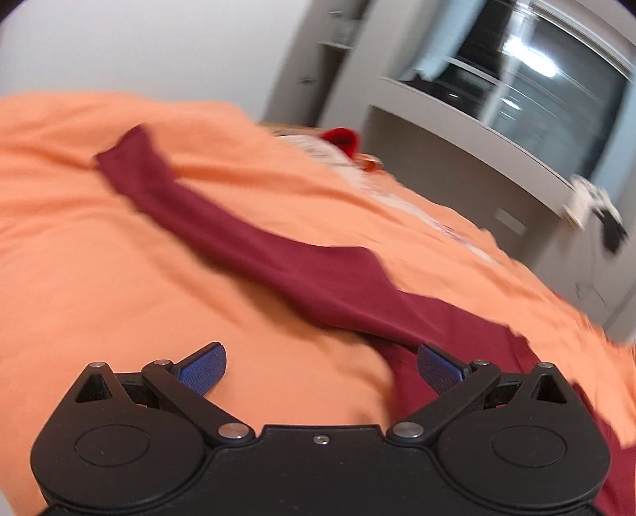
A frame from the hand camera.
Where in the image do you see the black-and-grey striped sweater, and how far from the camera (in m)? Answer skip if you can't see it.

skip

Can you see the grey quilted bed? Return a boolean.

false

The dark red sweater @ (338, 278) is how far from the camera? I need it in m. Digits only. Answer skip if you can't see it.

0.281

